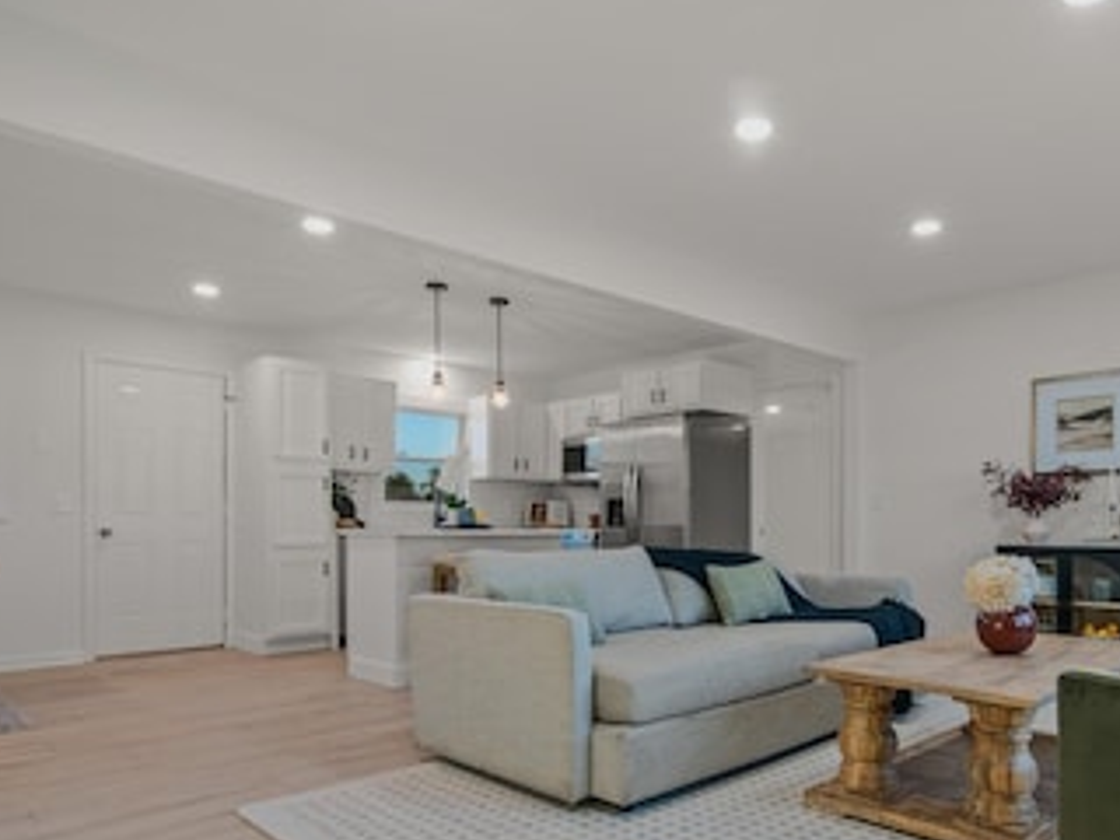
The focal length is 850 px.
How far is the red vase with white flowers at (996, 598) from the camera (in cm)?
283.2
